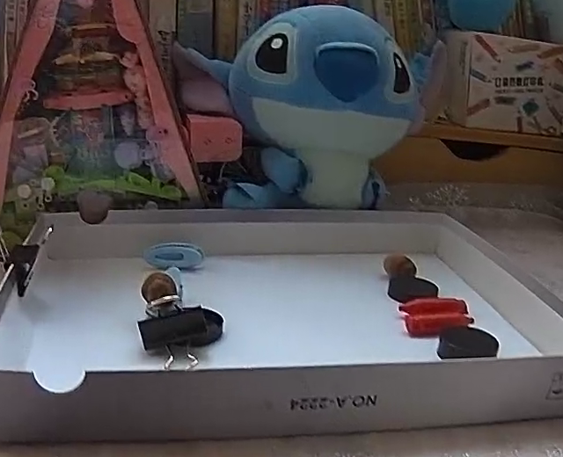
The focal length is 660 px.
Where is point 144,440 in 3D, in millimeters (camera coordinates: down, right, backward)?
(85, -56, -253)

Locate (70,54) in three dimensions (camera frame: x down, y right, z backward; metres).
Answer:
(-0.129, -0.149, -0.447)

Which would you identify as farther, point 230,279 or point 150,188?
point 150,188

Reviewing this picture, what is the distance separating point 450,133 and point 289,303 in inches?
12.26

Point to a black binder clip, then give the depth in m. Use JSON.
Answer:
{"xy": [180, 330], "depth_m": 0.322}

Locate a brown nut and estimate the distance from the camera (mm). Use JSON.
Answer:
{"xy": [161, 286], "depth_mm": 349}

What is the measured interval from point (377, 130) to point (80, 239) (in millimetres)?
234

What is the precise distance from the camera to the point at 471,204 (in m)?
0.616

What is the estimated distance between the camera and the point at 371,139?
0.499m

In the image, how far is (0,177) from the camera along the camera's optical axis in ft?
1.457

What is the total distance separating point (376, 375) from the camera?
0.265m

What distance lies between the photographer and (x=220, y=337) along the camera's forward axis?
34.8 cm

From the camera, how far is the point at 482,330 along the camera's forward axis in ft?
1.268

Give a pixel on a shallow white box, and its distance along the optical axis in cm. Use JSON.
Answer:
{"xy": [289, 403], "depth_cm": 26.1}

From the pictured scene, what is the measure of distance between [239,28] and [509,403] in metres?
0.437

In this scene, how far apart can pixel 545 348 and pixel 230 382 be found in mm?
204

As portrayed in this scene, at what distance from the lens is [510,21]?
25.69 inches

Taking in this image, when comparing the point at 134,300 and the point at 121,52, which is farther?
the point at 121,52

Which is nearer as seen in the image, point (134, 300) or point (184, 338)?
point (184, 338)

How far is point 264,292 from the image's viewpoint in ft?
1.348
